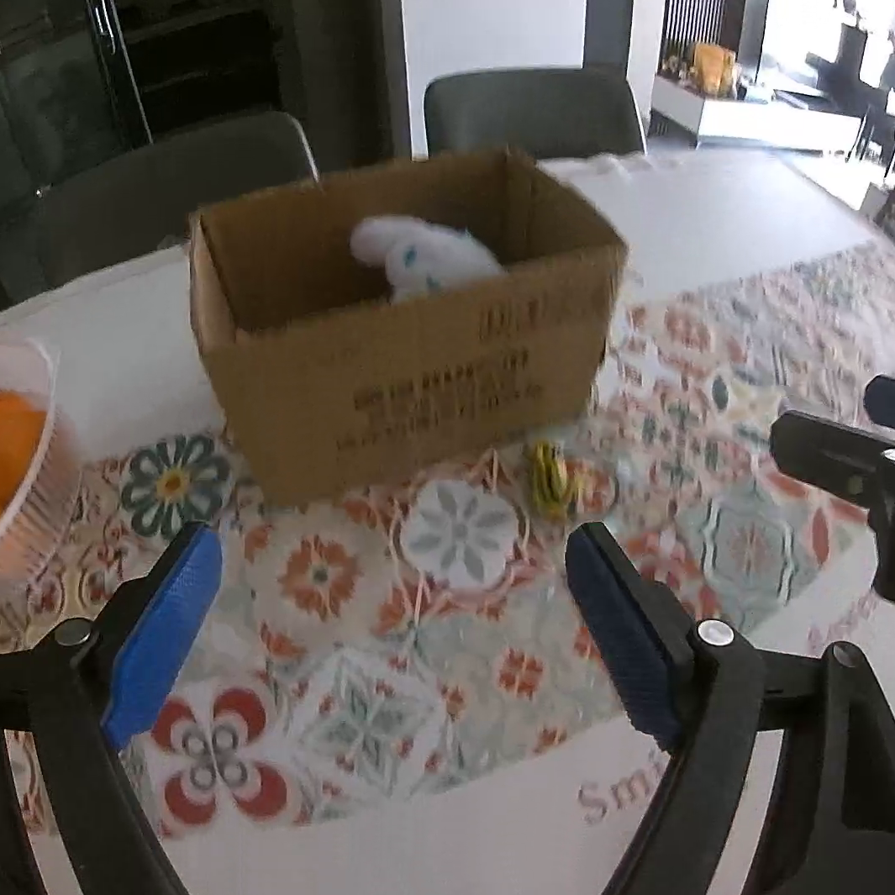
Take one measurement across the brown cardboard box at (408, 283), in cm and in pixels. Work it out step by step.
Real span ≈ 20.2 cm
Opposite edges: (378, 166), (452, 454)
Apparent span = √((452 - 378)² + (454 - 166)²) = 297 px
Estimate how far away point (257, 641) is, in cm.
27.9
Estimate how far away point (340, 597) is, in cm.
29.6
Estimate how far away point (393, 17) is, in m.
1.090
